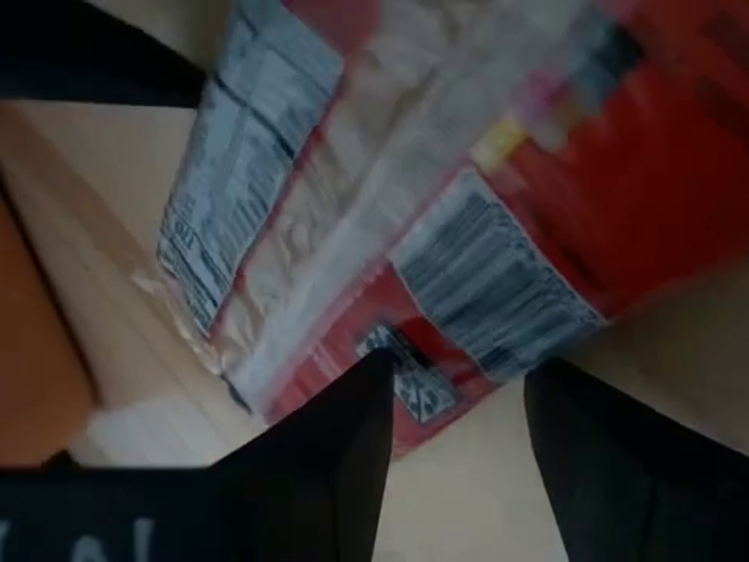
side shift to align with the bag at pixel 545,203 = 0.4 inches to the right
vertical fingertip jog to the bag at pixel 545,203 in wrist frame = 1.5 inches up
